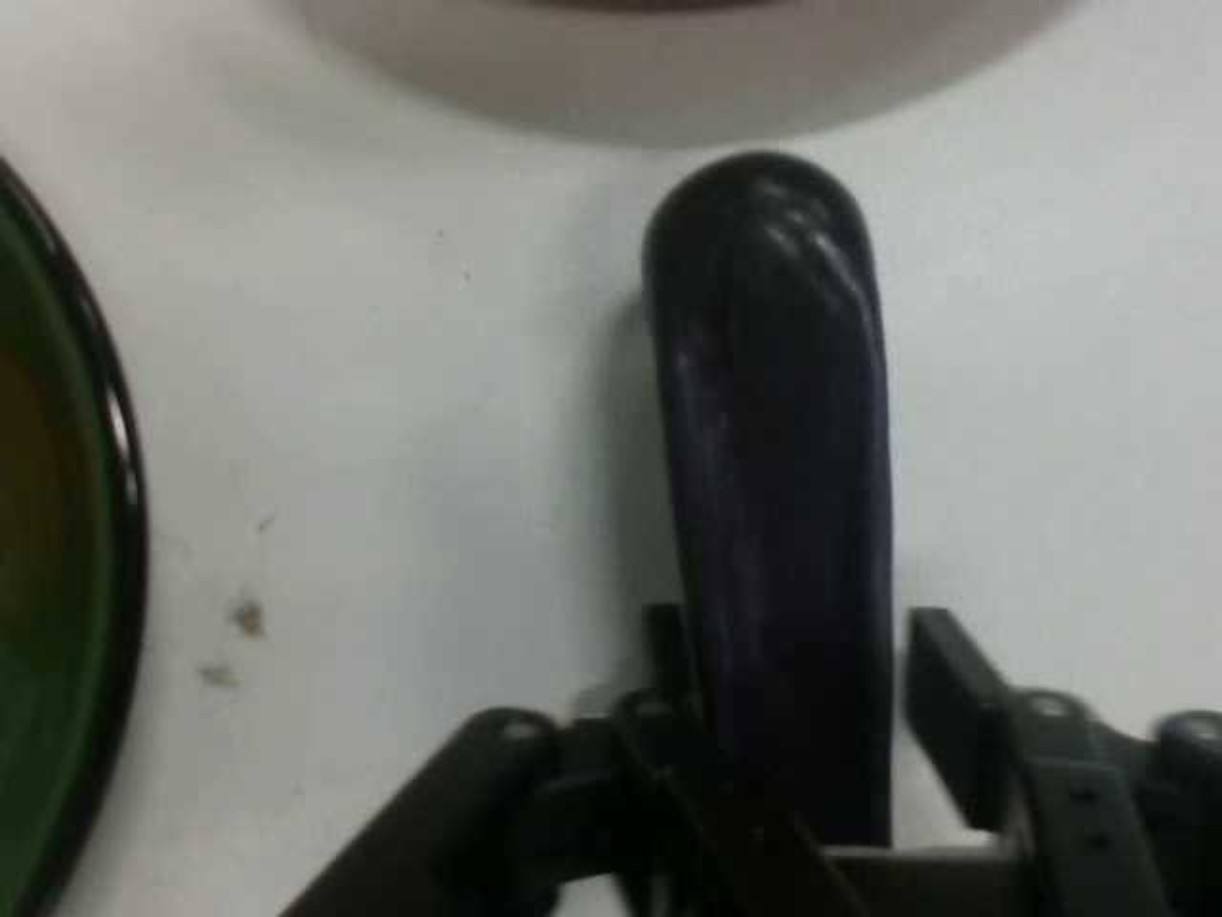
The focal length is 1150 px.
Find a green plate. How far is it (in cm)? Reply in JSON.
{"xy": [60, 574], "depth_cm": 21.4}
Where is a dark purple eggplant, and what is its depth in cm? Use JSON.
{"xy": [774, 480], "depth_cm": 18.1}
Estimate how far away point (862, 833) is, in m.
0.185
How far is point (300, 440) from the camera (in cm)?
22.8
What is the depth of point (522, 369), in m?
0.231
